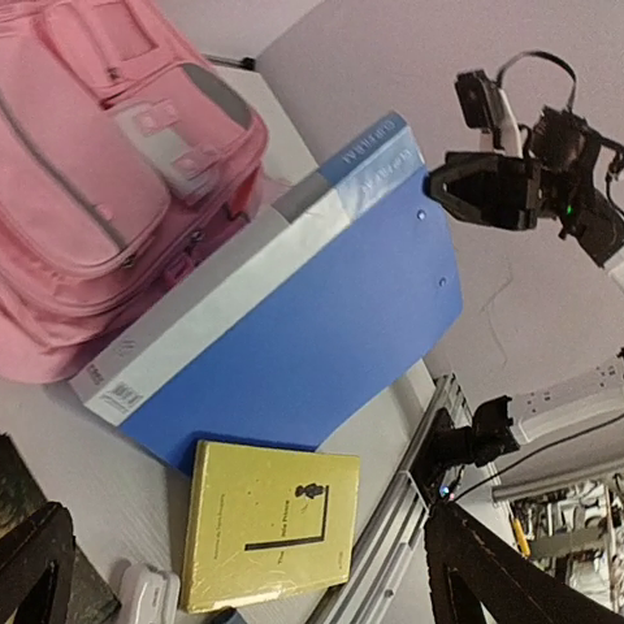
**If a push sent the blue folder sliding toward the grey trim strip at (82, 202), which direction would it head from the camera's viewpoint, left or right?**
left

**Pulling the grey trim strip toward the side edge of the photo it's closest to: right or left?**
left

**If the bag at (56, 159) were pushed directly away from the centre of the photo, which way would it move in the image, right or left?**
left

